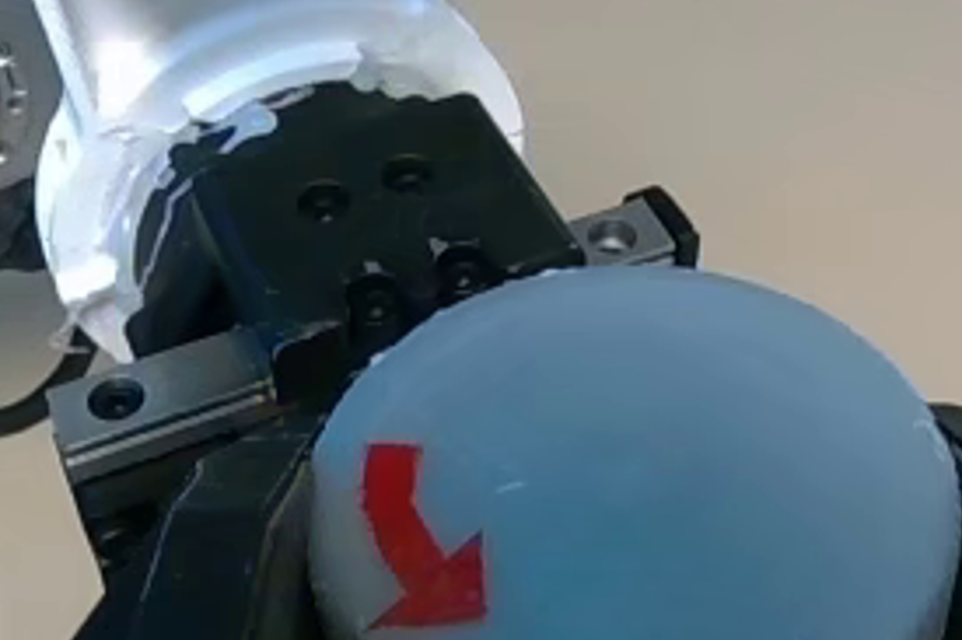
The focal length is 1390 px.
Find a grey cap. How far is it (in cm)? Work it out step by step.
Pixel: (641, 519)
Opposite edges: (313, 545), (956, 545)
Size in the image = 956 − 313 = 643 px
True size ≈ 4.8 cm
Distance = focal length × true size / size in the image = 1390 × 4.8 / 643 = 10.4 cm
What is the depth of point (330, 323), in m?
0.149
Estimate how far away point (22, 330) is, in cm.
38.4
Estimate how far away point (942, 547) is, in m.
0.102
